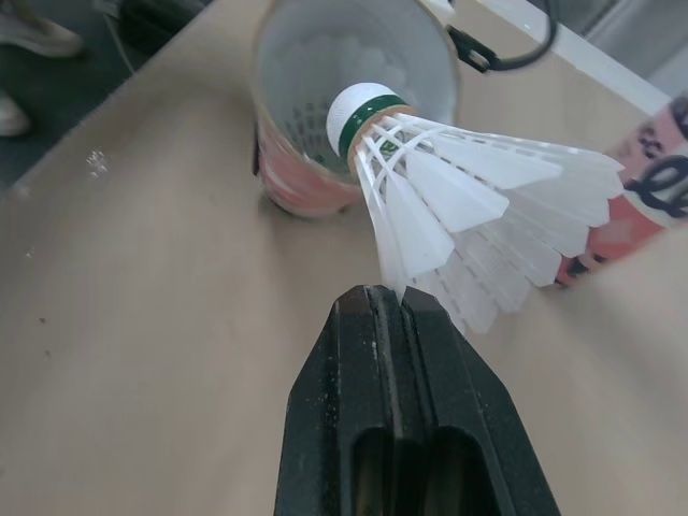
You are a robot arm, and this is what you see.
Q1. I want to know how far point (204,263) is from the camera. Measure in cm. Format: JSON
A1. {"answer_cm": 23.0}

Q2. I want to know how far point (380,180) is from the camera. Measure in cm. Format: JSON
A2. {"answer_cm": 11.0}

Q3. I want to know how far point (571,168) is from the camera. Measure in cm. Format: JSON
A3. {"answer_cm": 9.2}

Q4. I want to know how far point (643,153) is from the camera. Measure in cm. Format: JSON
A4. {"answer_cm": 25.3}

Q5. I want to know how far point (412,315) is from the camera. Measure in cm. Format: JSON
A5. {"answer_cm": 7.5}

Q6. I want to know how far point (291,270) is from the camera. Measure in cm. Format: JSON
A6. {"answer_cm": 24.8}

